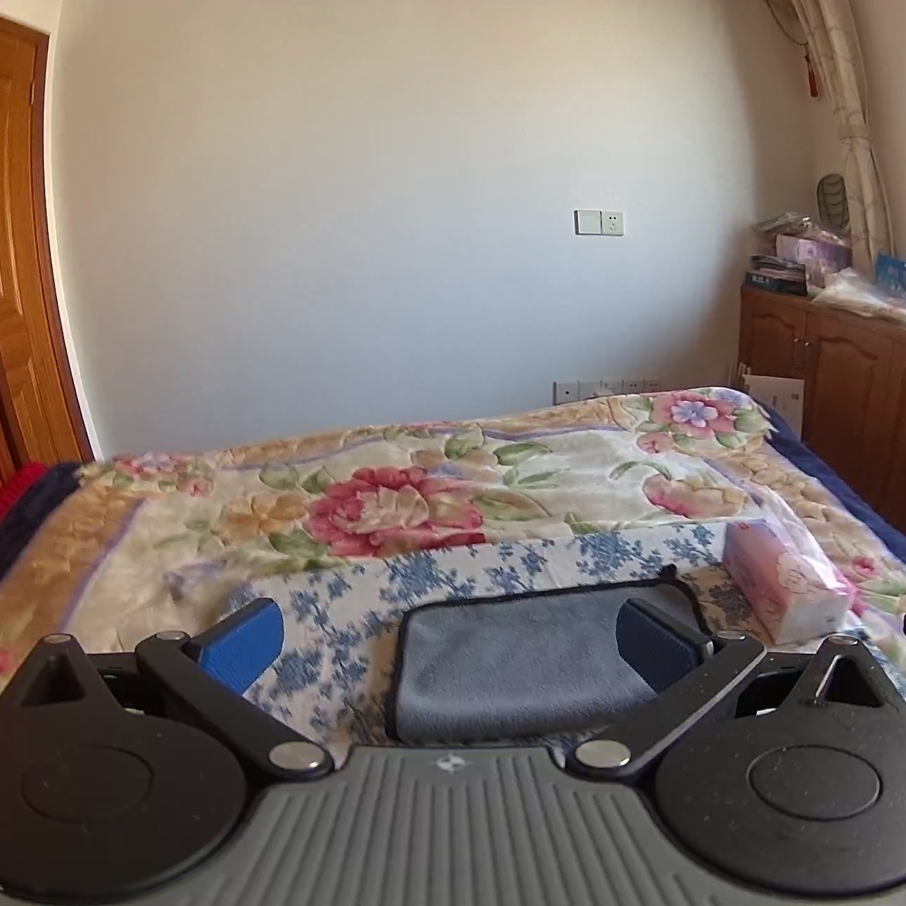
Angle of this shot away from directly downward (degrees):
68 degrees
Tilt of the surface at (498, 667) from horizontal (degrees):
3 degrees
